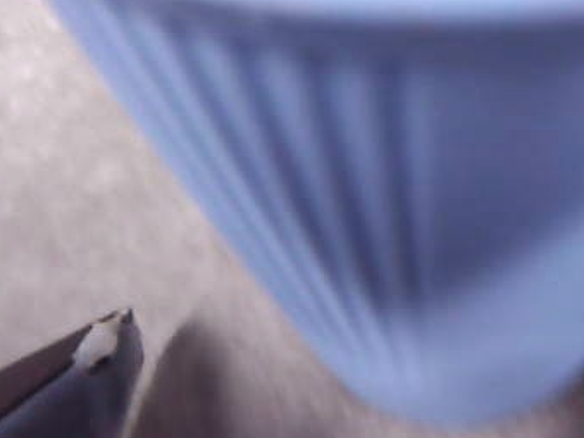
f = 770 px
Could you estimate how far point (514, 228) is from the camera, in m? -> The camera is 0.061 meters from point (514, 228).
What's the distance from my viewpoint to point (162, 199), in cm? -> 16.7 centimeters.
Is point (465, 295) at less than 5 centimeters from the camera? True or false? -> False
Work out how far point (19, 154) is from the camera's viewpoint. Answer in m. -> 0.180 meters, roughly.
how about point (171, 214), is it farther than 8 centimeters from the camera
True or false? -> True
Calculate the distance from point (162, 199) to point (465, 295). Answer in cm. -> Somewhere around 10.4 centimeters.
